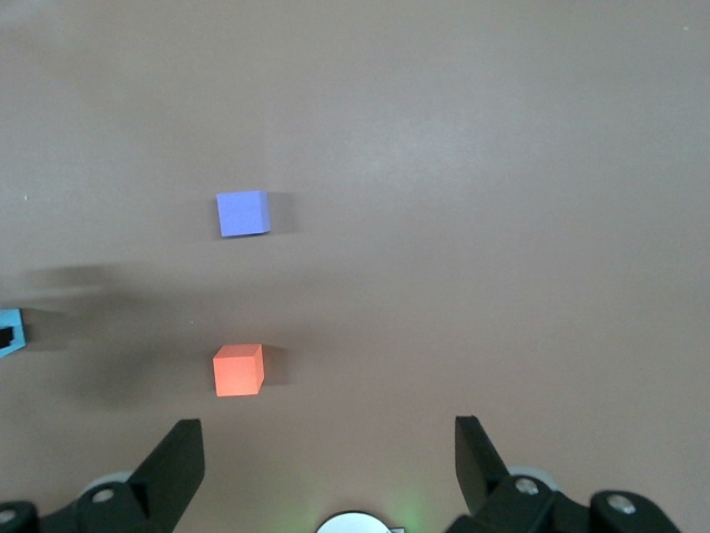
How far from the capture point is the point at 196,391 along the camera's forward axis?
708 millimetres

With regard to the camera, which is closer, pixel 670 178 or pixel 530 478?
pixel 530 478

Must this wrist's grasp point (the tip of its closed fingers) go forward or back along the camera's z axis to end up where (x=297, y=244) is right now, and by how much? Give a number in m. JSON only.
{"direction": "forward", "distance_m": 0.508}

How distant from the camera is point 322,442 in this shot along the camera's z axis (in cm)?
72.6

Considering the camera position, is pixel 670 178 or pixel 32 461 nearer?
pixel 670 178

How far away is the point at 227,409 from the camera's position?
71.5 centimetres

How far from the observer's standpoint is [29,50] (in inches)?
24.36

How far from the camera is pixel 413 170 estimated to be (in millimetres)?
656

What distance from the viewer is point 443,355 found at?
704mm

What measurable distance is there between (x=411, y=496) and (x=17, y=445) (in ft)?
2.21

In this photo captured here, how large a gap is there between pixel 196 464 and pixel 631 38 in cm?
78.2

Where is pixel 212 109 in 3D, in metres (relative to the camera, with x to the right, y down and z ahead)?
(-0.217, -0.236, 0.636)

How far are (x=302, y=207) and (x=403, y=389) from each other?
13.37 inches

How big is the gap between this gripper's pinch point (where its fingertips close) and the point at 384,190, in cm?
53.0

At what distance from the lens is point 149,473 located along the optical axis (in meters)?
0.12

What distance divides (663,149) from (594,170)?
0.11 metres

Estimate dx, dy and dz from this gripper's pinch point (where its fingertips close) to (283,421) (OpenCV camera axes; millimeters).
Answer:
(-114, 198, 556)

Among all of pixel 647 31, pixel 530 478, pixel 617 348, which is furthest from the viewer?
pixel 617 348

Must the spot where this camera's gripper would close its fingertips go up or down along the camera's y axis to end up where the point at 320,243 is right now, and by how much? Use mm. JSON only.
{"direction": "up", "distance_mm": 98}

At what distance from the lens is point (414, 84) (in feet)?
2.08

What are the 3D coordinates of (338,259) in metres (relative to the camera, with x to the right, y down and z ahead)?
(-0.030, -0.014, 0.677)

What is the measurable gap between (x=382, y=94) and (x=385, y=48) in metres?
0.07

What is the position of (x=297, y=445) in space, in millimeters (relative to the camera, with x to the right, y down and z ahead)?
(-102, 301, 727)

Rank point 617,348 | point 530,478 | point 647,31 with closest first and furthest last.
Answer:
point 530,478 → point 647,31 → point 617,348

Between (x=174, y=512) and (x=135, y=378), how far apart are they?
666mm

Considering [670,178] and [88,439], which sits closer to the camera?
[670,178]

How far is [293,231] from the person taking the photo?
669mm
